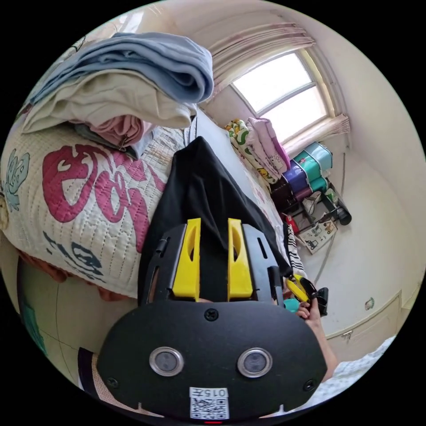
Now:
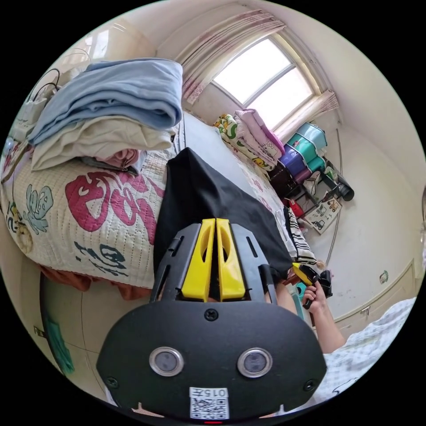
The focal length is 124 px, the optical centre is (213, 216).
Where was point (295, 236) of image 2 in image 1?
[291, 255]
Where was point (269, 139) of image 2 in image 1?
[277, 152]
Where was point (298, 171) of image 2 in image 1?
[300, 188]
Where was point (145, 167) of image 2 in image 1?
[147, 152]
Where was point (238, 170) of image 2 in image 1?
[244, 177]
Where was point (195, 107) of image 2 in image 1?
[209, 106]
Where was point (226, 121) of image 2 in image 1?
[237, 126]
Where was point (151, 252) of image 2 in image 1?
[137, 262]
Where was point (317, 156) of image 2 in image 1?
[321, 177]
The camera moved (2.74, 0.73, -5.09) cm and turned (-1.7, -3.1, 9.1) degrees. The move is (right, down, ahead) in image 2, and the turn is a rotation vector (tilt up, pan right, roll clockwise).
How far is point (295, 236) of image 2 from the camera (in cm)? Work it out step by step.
Match in image 1: (291, 255)
Lens distortion: too large to triangulate
Depth by eye ≈ 69.0 cm
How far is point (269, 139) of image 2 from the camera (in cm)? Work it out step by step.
Match in image 1: (277, 152)
Lens distortion: too large to triangulate
Depth by eye ≈ 129.7 cm
